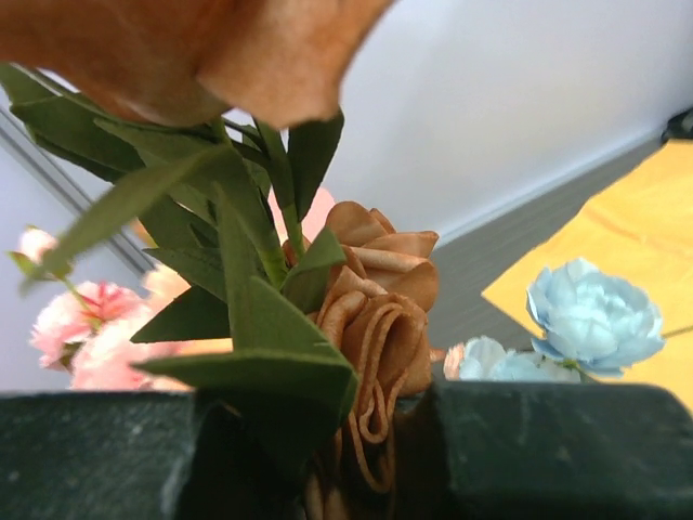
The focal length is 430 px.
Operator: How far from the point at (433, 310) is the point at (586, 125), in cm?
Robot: About 50.7cm.
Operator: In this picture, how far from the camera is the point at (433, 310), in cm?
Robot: Roughly 79.9cm.
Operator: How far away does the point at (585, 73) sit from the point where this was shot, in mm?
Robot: The point at (585, 73) sits about 799mm away.
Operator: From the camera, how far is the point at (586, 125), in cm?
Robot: Estimated at 87.3cm.
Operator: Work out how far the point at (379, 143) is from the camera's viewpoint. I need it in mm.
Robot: Somewhere near 774mm.
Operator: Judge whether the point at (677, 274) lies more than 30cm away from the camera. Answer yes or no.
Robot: yes
